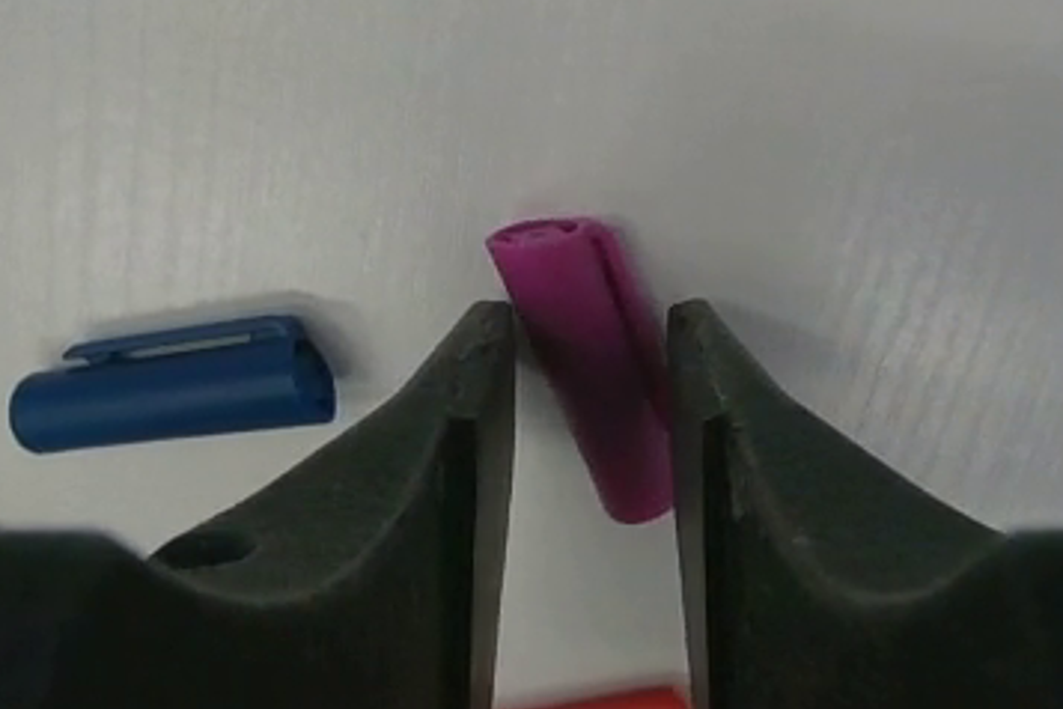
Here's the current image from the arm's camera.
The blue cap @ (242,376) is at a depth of 14.7cm.
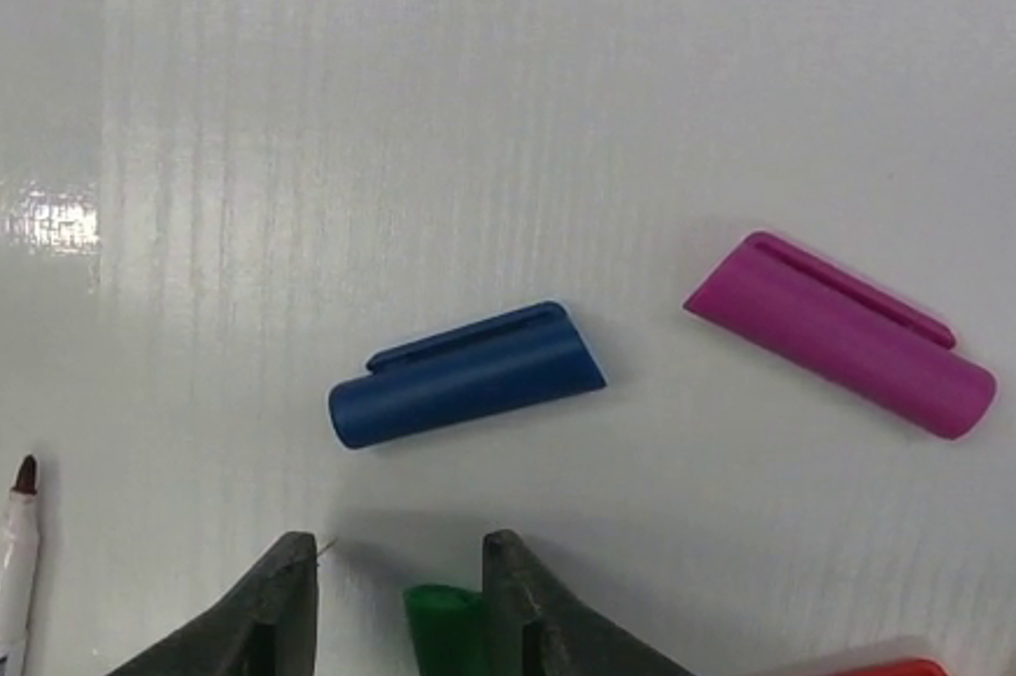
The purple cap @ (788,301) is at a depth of 12.4cm.
